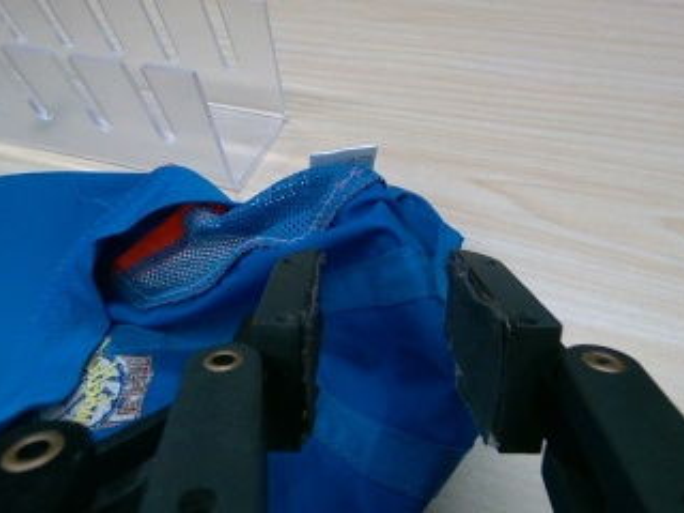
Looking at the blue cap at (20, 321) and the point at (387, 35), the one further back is the point at (387, 35).
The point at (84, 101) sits 22 cm from the camera.
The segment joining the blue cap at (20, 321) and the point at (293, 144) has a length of 15 cm.
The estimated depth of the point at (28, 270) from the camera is 21 cm.
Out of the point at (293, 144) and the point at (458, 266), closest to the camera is the point at (458, 266).
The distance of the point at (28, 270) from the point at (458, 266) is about 20 cm.
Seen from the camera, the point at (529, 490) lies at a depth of 15 cm.
